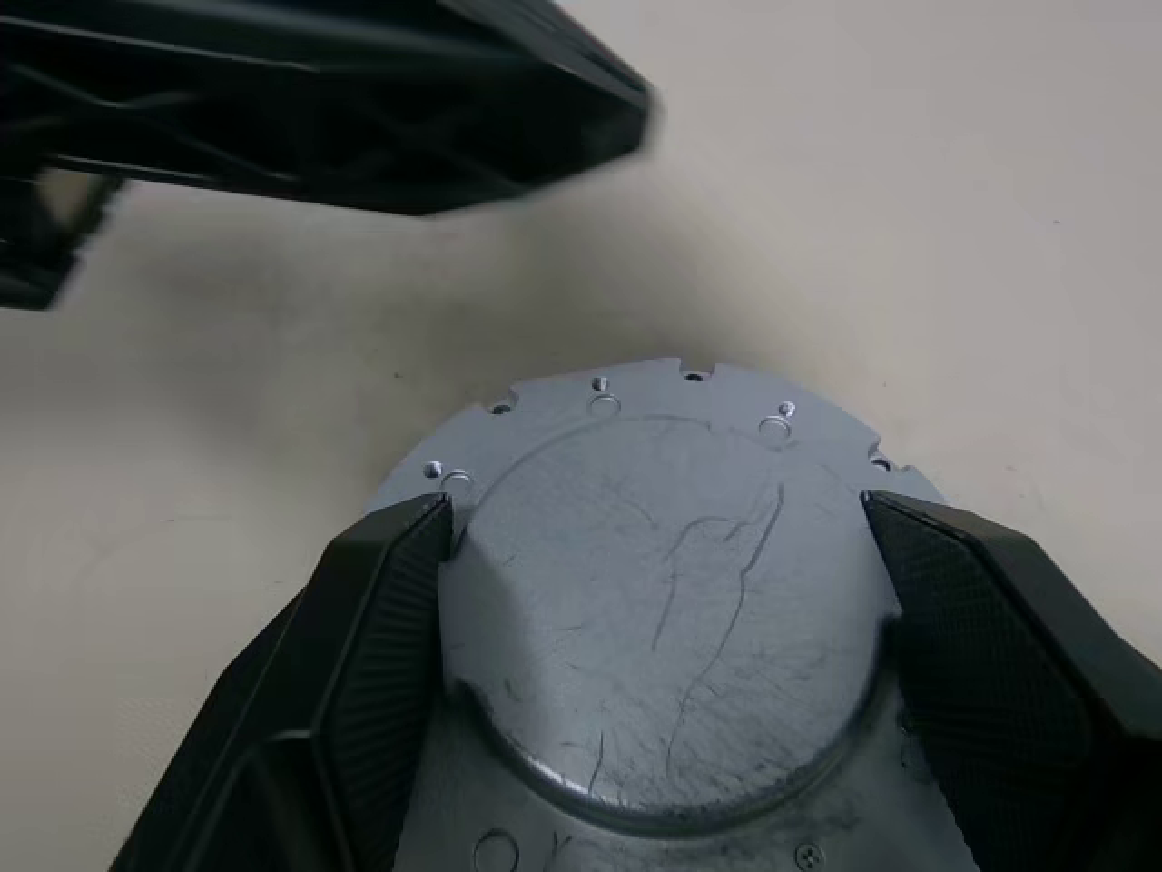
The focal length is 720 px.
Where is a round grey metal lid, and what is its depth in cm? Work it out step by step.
Location: (667, 600)
Edges: (444, 668), (866, 527)
Size in the image = √((866 - 444)² + (668 - 527)²) = 445 px
Actual size ≈ 5.6 cm
Depth = focal length × actual size / size in the image = 720 × 5.6 / 445 = 9.1 cm
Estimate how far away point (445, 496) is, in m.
0.095
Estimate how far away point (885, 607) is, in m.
0.086
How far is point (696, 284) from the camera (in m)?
0.168
